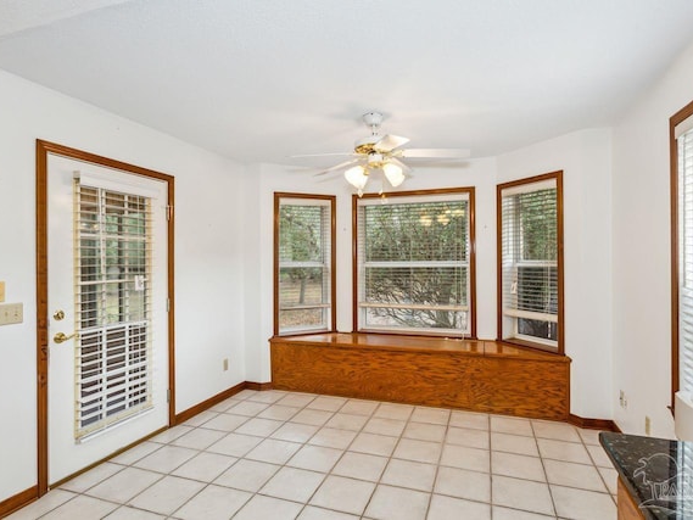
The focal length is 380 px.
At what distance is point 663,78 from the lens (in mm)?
2111

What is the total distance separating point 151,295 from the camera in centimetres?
301

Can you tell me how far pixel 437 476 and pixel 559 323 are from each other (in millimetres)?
1677

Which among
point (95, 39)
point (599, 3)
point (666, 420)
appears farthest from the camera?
point (666, 420)

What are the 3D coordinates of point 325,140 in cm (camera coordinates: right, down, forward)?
(-18, -102, 325)

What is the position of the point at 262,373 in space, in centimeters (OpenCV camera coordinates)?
(-88, 119, 402)

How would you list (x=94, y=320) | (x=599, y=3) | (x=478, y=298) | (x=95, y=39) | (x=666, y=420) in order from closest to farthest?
(x=599, y=3) < (x=95, y=39) < (x=666, y=420) < (x=94, y=320) < (x=478, y=298)

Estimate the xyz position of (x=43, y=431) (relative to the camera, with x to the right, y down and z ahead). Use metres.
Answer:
(-1.79, 1.01, 2.28)

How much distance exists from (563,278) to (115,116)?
12.1 ft

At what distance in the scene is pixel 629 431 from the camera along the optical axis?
266 centimetres

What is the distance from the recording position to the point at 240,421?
3272 mm

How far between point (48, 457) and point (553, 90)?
3774 millimetres

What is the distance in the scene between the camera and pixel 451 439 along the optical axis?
2.90 metres

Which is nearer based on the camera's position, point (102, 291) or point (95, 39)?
point (95, 39)

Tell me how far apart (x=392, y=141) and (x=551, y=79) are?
0.97 m

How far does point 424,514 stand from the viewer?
6.69ft

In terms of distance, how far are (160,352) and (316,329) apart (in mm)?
1658

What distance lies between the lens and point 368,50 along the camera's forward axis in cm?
186

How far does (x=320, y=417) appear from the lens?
3350 millimetres

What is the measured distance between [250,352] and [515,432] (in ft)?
8.61

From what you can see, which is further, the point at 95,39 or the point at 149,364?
the point at 149,364

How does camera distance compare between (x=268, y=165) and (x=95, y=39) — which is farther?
(x=268, y=165)

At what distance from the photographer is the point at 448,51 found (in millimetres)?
1870
